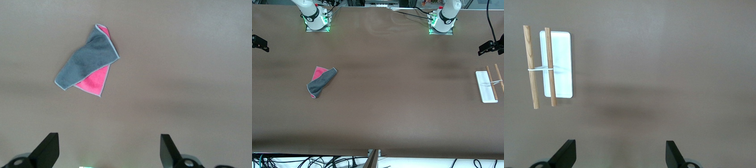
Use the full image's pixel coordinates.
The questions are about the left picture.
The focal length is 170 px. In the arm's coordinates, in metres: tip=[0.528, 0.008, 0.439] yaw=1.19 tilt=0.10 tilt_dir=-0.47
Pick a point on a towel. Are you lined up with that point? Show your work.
Towel: pixel (88, 62)
Going straight down, the gripper lands at: (119, 63)
Offset right in the image ≈ -0.106 m
Offset up in the image ≈ 0.006 m
Image right, in the arm's axes = (cos(yaw), sin(yaw)) = (cos(1.19), sin(1.19)) = (0.372, 0.928)
Image up, in the arm's axes = (-sin(yaw), cos(yaw)) = (-0.928, 0.372)
Move = offset right × image right + offset up × image up = -0.106 × (0.372, 0.928) + 0.006 × (-0.928, 0.372) = (-0.045, -0.096) m
New position = tip + move = (0.528, 0.008) + (-0.045, -0.096) = (0.483, -0.088) m
Length of the move = √((-0.045)² + (-0.096)²) = 0.106 m
Lined up (within 0.02 m)? 0.106 ≥ 0.02, so no
